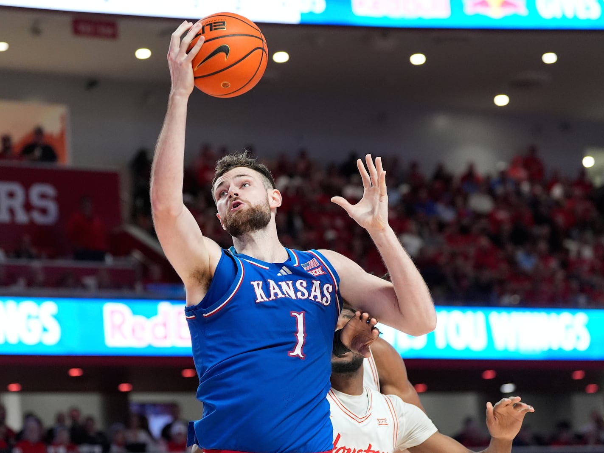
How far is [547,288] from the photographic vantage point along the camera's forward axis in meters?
17.2

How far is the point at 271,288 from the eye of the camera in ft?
12.0

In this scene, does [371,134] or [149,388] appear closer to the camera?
[149,388]

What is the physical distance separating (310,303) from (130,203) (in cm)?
1602

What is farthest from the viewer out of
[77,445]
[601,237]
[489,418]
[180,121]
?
[601,237]

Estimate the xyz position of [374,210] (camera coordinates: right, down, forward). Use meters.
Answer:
(0.28, -0.06, 3.68)

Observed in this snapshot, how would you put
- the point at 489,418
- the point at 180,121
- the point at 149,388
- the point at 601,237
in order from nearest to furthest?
the point at 180,121 < the point at 489,418 < the point at 149,388 < the point at 601,237

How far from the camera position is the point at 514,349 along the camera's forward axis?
14.9 m

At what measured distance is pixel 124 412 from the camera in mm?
17684

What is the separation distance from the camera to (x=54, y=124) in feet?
67.4

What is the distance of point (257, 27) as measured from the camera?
14.3 ft

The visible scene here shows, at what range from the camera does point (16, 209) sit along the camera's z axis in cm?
1632

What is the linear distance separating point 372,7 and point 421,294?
11539mm

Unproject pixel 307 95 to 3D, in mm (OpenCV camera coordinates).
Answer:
(131, -3116, 22859)

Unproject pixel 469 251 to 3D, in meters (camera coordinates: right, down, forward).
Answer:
(3.10, 0.46, 17.85)

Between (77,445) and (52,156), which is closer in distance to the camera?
(77,445)

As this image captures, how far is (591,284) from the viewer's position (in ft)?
58.3

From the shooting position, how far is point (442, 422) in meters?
20.7

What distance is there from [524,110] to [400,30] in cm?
911

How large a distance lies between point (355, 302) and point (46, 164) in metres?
13.8

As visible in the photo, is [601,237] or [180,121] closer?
[180,121]

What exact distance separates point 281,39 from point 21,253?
263 inches

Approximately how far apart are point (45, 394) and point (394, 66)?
9.67 m
